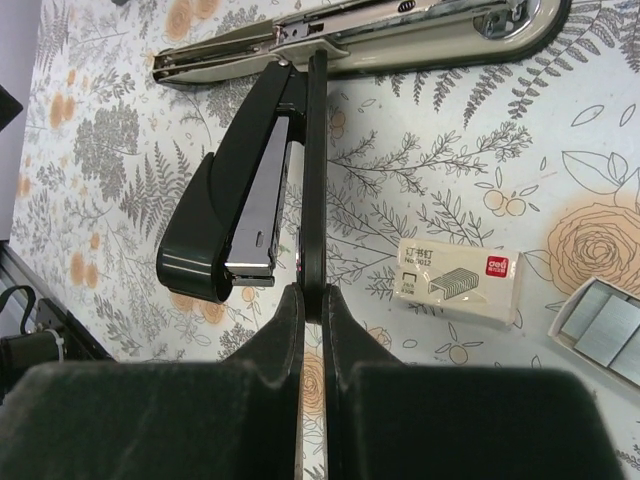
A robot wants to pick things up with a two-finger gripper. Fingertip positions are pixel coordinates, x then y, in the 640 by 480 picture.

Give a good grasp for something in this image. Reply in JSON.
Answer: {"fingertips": [[452, 329], [468, 220]]}

